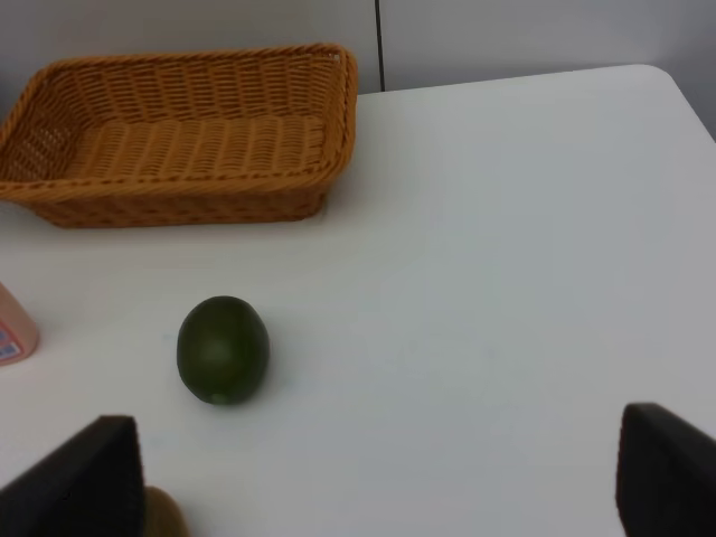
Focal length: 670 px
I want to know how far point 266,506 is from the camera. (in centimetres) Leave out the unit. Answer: 38.9
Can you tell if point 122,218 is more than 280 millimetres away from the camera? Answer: Yes.
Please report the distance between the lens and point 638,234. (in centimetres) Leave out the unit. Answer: 50.5
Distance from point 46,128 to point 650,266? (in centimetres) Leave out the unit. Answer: 51.0
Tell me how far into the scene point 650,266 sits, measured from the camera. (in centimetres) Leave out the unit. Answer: 48.2
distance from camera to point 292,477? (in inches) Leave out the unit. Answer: 15.7
